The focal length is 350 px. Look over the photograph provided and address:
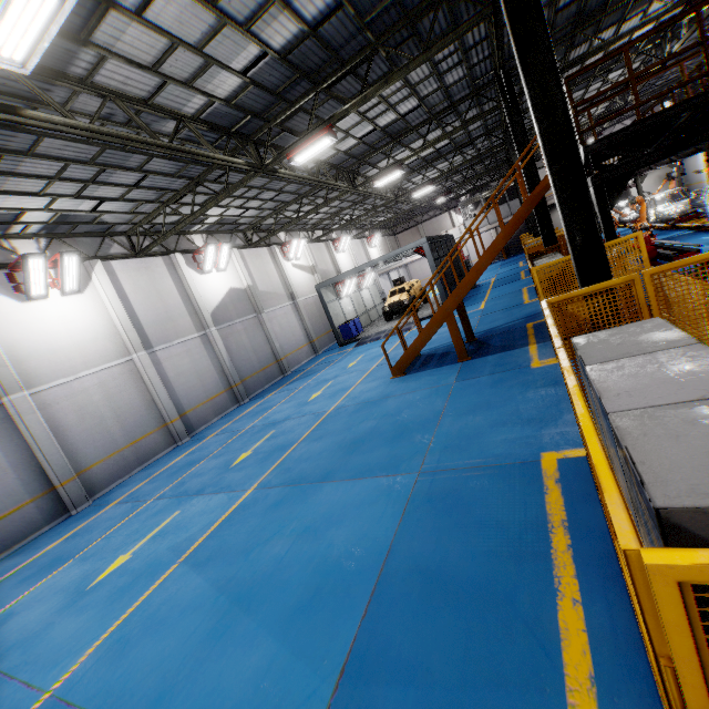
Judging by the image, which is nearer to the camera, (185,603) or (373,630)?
(373,630)

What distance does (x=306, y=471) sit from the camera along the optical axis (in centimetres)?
777

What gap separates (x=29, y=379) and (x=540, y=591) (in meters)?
14.5

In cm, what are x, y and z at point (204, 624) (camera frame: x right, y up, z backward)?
(-195, -350, -459)

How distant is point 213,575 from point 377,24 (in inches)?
496

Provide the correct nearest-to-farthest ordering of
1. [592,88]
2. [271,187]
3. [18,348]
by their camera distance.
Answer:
1. [18,348]
2. [271,187]
3. [592,88]

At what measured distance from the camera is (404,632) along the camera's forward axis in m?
3.47

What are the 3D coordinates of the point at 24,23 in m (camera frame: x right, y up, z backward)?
(-3.99, 4.01, -4.30)

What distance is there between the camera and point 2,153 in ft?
26.8

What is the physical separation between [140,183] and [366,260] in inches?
1075

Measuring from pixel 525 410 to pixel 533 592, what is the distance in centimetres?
381

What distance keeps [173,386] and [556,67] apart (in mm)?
15863

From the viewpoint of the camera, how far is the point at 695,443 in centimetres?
139

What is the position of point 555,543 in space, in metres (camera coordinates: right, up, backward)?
(2.14, -2.01, -3.77)

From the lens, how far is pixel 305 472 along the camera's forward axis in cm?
774

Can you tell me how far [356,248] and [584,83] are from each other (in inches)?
826

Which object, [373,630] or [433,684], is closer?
[433,684]

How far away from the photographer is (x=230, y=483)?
28.7ft

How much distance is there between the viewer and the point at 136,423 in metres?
13.7

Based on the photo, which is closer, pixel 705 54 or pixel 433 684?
pixel 433 684

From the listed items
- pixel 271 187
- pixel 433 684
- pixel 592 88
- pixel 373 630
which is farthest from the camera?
pixel 592 88

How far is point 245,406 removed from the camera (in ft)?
57.3

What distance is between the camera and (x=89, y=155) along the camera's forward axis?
9.54 m
